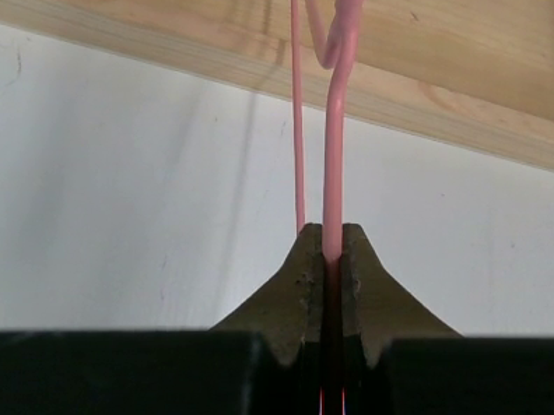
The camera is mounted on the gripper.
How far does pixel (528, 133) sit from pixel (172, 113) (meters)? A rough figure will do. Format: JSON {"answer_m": 0.24}
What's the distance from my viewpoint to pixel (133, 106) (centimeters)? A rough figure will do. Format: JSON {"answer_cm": 35}
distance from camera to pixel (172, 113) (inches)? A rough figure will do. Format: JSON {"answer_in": 14}
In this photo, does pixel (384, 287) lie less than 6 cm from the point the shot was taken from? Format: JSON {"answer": false}
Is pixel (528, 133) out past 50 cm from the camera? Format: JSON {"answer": false}
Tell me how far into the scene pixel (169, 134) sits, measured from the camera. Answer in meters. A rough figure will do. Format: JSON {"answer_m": 0.36}
